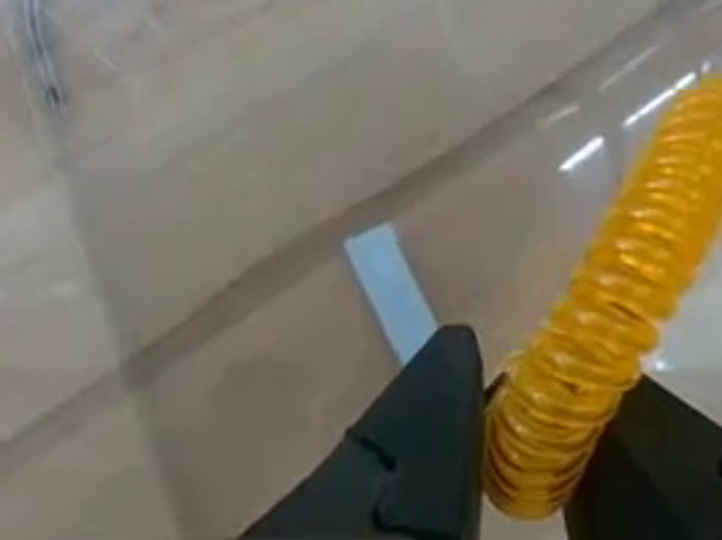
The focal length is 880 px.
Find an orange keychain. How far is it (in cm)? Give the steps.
Position in the image: (628, 307)
Endpoints: (576, 269), (667, 322)
Span in pixels = √((667 − 576)² + (322 − 269)²) = 105 px
Physical span ≈ 1.0 cm
Depth = focal length × physical span ÷ span in pixels = 880 × 1.0 ÷ 105 = 8.4 cm
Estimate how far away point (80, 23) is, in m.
0.178
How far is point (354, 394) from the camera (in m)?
0.167
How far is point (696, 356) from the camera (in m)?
0.169
